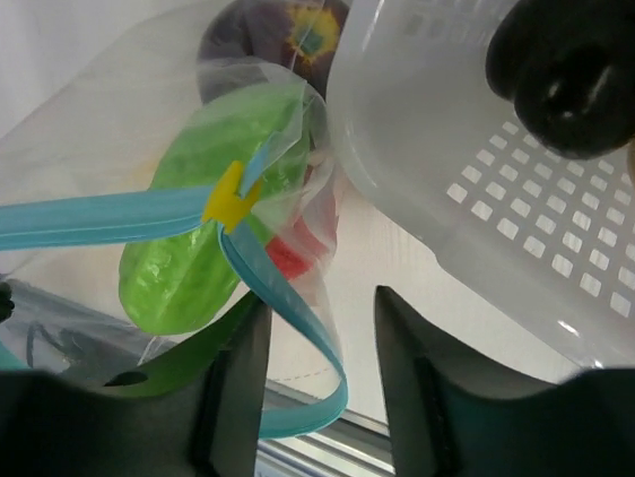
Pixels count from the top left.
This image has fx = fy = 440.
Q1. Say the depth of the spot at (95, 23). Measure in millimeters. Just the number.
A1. 343

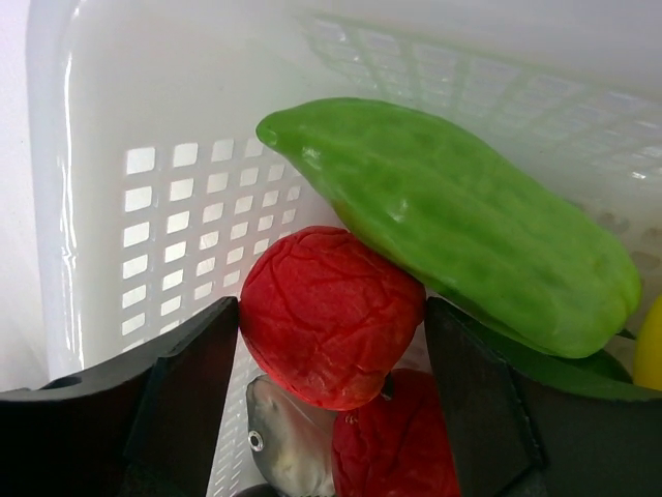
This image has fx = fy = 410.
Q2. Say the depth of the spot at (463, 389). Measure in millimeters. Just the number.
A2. 106

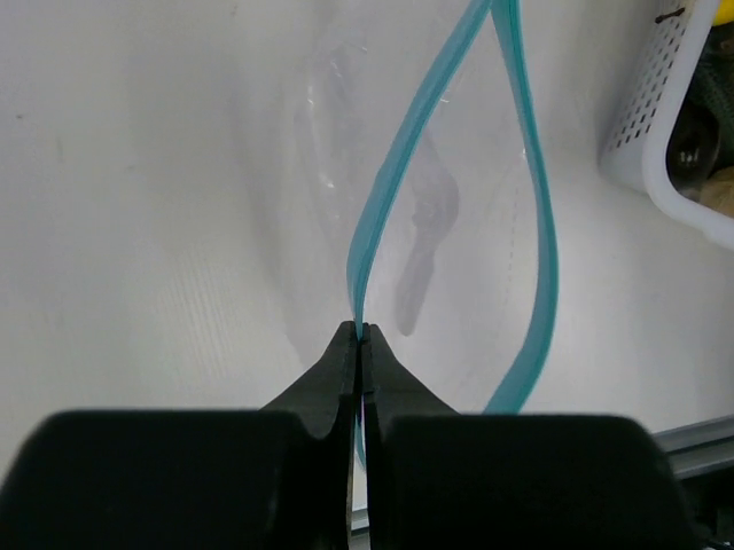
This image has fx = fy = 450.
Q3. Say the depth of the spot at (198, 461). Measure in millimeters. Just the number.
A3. 31

